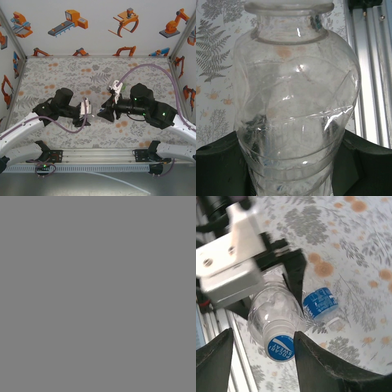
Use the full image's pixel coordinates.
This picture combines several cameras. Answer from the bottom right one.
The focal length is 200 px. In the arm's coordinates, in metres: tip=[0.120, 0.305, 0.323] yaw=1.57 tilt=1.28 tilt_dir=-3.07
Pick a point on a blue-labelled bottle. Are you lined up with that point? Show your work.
Blue-labelled bottle: pixel (320, 302)
Where the gripper would land if lowered straight down: (268, 340)
Error right in the picture ≈ 0.059 m
Error up in the picture ≈ 0.133 m
Picture right, in the arm's axes = (cos(yaw), sin(yaw)) = (cos(1.57), sin(1.57)) = (0.001, 1.000)
Picture up, in the arm's axes = (-sin(yaw), cos(yaw)) = (-1.000, 0.001)
Move = error right × picture right + error up × picture up = 0.059 × (0.001, 1.000) + 0.133 × (-1.000, 0.001) = (-0.133, 0.059) m
Target = tip + move = (0.120, 0.305) + (-0.133, 0.059) = (-0.013, 0.364) m
Distance to move = √((-0.133)² + 0.059²) = 0.145 m
Lined up (within 0.02 m)? 0.145 ≥ 0.02, so no
